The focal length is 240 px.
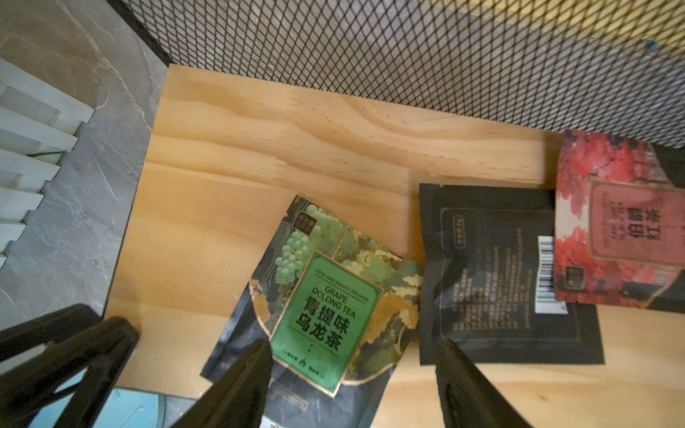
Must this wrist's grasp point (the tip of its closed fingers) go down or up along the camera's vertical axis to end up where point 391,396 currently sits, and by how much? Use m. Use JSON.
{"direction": "down", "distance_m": 0.030}

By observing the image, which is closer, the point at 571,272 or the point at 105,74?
the point at 571,272

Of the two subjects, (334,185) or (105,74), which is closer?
(334,185)

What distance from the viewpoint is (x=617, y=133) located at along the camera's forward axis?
0.122 meters

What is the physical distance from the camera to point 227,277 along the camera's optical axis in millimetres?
119

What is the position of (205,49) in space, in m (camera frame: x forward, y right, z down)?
(0.122, -0.073, -0.078)

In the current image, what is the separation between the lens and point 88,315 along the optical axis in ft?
0.374

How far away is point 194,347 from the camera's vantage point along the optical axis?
0.114 meters

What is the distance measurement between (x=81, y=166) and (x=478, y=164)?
1.389 ft

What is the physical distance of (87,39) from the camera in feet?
1.002

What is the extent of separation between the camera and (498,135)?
0.422ft

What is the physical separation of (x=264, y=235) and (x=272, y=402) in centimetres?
7.3

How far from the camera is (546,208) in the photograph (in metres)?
0.120

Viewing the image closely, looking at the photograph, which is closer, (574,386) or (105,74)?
(574,386)

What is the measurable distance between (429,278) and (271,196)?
0.088 m

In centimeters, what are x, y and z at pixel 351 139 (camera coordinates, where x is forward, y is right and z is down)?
(12.7, 0.1, -3.7)

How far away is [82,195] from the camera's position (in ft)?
0.936

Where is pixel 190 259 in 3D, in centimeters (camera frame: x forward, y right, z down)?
(12.0, -7.9, 2.1)

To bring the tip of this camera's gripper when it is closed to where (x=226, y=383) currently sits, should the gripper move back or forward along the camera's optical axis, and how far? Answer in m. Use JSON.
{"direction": "back", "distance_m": 0.022}

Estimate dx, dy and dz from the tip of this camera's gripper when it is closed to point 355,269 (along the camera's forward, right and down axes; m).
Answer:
(0.026, 0.003, -0.025)

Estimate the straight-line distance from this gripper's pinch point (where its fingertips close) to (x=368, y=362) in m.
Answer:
0.027

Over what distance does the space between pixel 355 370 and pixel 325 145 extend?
106mm

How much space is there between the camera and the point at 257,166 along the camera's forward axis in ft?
0.413

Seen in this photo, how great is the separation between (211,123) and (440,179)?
0.124 m

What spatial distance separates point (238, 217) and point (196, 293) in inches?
1.55
